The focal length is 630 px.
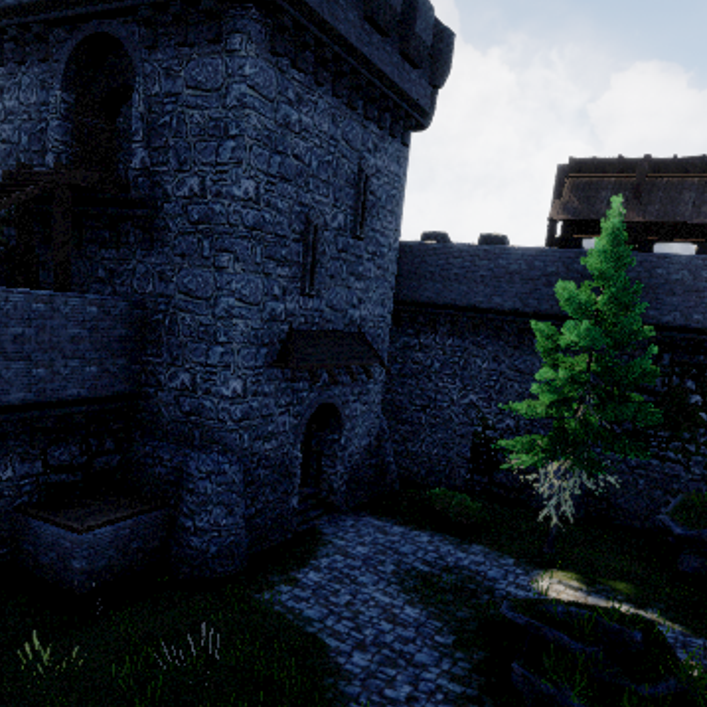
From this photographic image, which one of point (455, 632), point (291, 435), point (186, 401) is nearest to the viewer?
point (455, 632)

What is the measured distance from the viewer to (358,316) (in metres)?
22.4

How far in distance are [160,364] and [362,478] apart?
965cm

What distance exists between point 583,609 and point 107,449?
13.1m

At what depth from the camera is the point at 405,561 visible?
58.6 feet

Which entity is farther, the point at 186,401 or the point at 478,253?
the point at 478,253

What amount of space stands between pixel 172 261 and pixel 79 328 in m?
2.99

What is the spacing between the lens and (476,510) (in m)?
21.6

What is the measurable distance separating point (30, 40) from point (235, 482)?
13880 millimetres

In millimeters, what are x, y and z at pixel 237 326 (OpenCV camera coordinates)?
(-2972, -572, 16645)

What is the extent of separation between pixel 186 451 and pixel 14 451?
13.4 ft

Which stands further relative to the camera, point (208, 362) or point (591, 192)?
point (591, 192)

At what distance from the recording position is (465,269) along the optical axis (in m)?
27.7

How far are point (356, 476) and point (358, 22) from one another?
14478mm

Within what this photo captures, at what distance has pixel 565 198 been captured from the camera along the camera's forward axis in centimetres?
2674

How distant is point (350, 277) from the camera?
70.9 feet

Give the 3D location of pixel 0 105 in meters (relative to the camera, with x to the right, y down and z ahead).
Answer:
(-10.47, -7.16, 20.21)

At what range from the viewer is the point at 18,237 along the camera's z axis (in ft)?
56.3

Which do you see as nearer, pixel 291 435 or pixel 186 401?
pixel 186 401

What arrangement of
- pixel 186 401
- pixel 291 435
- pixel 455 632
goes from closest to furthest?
pixel 455 632
pixel 186 401
pixel 291 435

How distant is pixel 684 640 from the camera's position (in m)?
14.1

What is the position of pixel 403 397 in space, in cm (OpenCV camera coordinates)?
(238, 225, 2953)

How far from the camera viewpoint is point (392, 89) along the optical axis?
2181 cm
